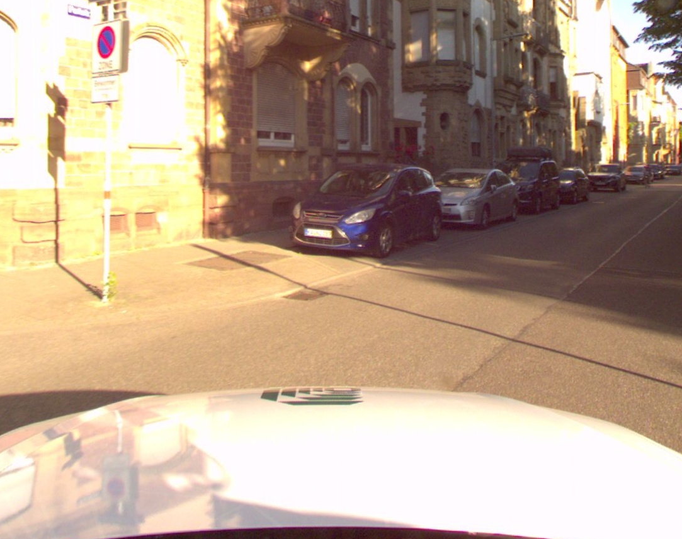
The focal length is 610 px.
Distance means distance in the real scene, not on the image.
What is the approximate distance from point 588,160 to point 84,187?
46.6m

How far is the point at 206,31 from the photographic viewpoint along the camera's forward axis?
38.2 ft

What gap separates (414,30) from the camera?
2350cm

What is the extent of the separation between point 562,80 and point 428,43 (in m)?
18.2

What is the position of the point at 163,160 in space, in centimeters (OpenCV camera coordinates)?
(-335, -200, 1113)

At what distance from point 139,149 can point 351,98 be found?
8.17 metres

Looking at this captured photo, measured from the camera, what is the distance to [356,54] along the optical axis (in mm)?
16928

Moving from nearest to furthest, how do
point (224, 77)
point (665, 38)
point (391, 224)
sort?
1. point (391, 224)
2. point (224, 77)
3. point (665, 38)

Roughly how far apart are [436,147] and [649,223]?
856 centimetres

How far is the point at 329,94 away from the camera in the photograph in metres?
15.4

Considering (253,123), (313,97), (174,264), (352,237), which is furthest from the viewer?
(313,97)

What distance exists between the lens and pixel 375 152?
1850 centimetres

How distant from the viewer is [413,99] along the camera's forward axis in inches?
949

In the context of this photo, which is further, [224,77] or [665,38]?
[665,38]

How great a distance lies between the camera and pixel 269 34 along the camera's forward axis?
12020 mm

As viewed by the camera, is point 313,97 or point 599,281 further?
point 313,97

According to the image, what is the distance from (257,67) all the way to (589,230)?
940cm

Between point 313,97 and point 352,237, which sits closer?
point 352,237

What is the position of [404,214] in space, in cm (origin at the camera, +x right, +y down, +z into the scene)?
(117, -105, 1159)

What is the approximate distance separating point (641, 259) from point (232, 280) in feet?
23.2

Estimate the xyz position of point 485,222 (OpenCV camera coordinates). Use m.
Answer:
(3.59, -1.20, 15.57)

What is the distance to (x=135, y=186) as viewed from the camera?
10.6 m

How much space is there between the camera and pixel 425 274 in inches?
372
